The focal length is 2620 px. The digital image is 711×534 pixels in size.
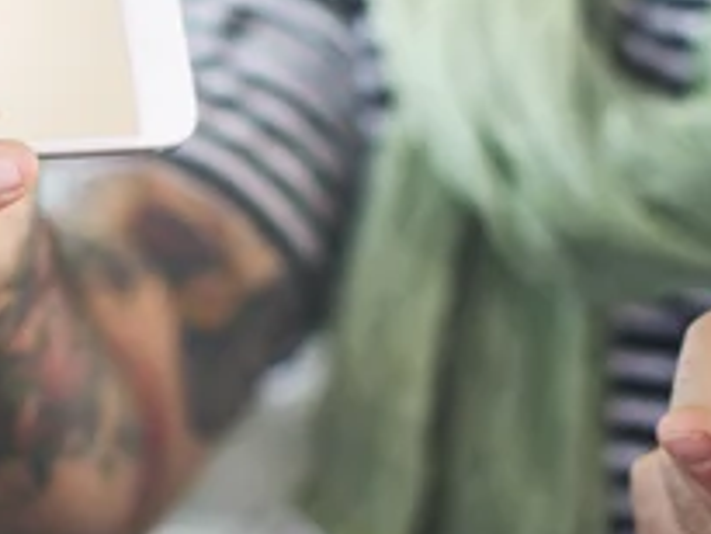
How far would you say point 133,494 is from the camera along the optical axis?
107 cm

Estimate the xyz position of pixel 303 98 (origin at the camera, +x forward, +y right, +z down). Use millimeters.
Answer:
(1144, -23, -73)

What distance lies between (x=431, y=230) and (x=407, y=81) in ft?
0.22

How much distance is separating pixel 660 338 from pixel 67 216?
25 centimetres

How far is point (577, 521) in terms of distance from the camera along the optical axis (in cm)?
109

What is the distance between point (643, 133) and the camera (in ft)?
3.46

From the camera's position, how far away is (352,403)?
1.14 m

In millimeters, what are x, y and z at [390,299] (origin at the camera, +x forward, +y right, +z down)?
(1122, 15, 14)

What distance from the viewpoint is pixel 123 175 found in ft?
3.69

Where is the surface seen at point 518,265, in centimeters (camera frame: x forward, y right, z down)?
(111, 7, 0)

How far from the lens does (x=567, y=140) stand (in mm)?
1063

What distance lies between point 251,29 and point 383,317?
0.47 ft

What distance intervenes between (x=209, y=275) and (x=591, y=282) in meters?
0.16

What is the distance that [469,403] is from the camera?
113cm

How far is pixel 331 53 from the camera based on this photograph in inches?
45.8

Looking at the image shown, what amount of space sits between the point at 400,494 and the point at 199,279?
0.13m

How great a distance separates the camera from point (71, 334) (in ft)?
3.33

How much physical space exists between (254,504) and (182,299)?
1.16m
